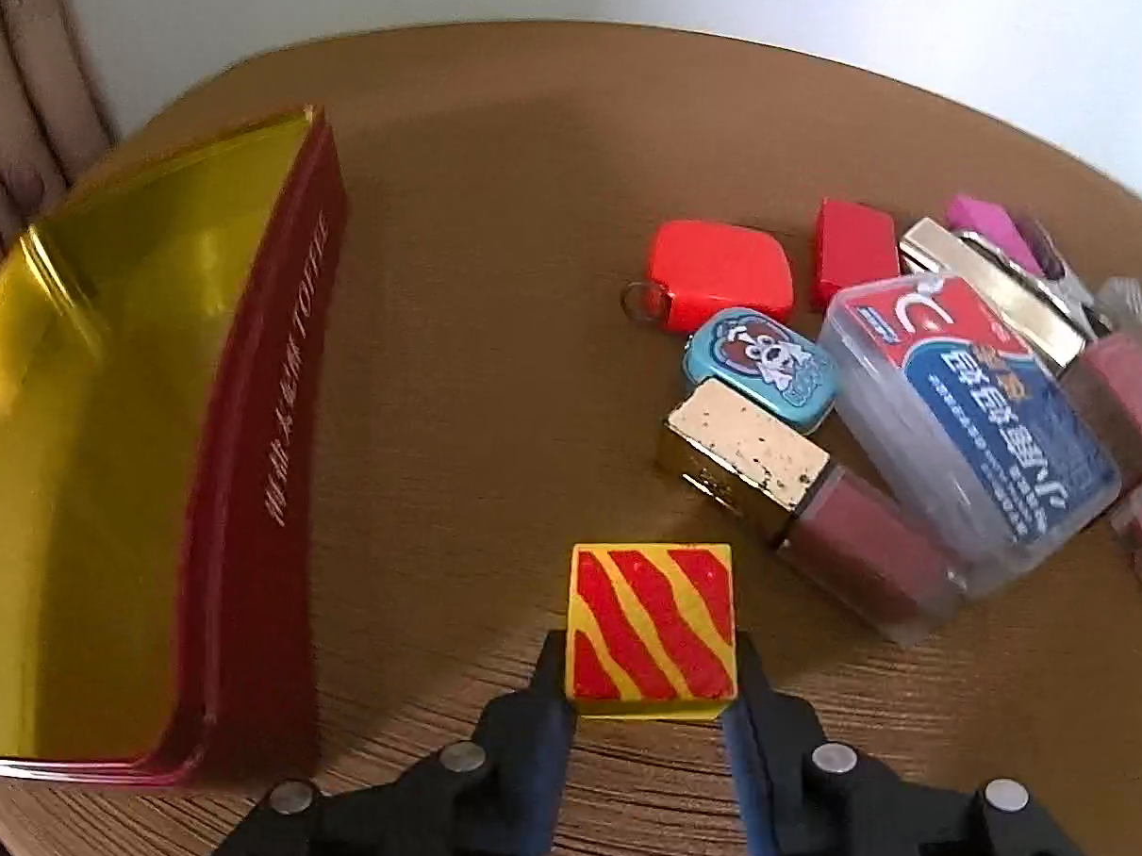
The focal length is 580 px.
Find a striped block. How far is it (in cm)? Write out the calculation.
Pixel: (653, 623)
Opposite edges: (650, 719), (653, 543)
Size in the image = √((653 - 650)² + (719 - 543)²) = 176 px
Physical size ≈ 3.1 cm
Depth = focal length · physical size / size in the image = 580 · 3.1 / 176 = 10.2 cm
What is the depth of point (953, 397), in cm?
13.9
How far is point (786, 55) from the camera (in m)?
0.350
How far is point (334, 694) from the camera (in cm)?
12.5
